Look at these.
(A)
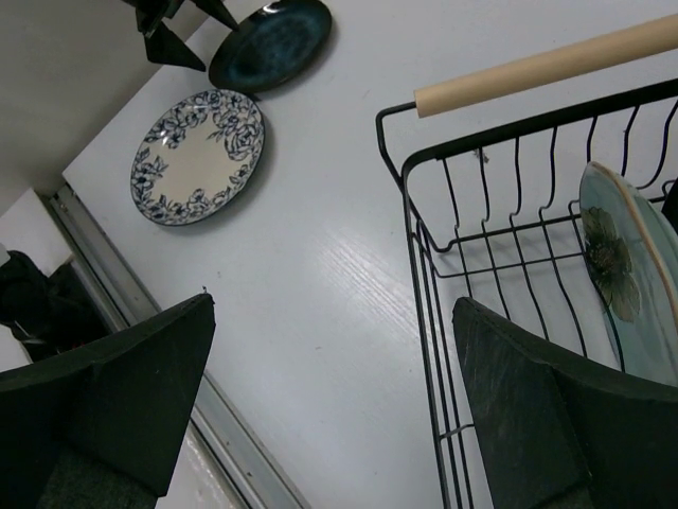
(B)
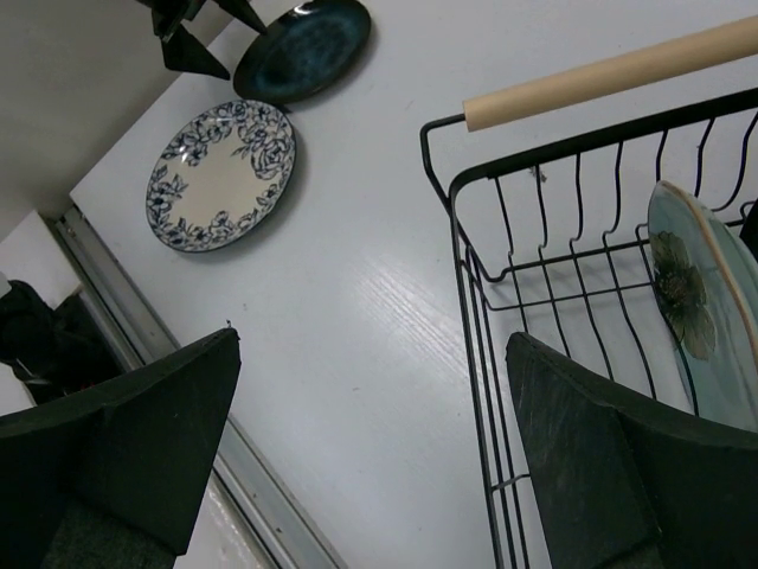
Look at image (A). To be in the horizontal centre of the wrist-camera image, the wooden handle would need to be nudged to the left.
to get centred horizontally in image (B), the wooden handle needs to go left.
